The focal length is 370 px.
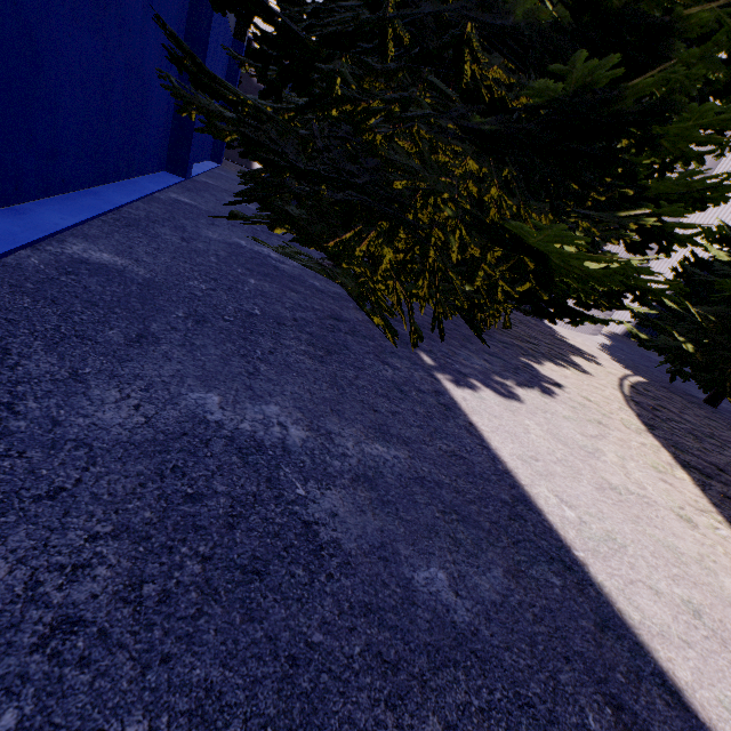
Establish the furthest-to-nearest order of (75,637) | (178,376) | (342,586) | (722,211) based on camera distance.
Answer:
(722,211) > (178,376) > (342,586) > (75,637)

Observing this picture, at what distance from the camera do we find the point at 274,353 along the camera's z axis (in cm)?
317

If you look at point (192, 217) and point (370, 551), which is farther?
point (192, 217)

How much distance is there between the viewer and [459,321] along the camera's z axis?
7359mm

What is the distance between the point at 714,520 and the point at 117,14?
932 cm

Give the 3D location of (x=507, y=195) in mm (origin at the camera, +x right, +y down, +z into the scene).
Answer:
(1678, -2001, 4312)

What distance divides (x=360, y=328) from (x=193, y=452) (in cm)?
301

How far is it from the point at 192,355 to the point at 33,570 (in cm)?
164

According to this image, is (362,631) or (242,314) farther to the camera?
(242,314)

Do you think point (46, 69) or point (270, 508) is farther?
point (46, 69)

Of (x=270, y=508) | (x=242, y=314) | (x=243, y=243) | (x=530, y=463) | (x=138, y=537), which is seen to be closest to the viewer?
(x=138, y=537)

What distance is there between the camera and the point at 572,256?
10.4 ft

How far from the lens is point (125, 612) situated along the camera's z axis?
120 cm

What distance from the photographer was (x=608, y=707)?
1548 mm

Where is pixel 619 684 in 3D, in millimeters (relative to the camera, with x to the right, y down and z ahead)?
(1156, 1452, 1662)

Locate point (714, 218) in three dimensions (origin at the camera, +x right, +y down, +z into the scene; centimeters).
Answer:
(1841, -774, 1928)

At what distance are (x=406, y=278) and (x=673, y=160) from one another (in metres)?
3.34

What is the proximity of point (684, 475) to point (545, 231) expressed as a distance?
384 centimetres

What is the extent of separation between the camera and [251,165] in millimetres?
24594

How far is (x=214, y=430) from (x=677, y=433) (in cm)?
741

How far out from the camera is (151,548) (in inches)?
55.3

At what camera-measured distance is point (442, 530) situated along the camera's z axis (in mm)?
2084

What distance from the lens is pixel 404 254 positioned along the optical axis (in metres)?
4.59
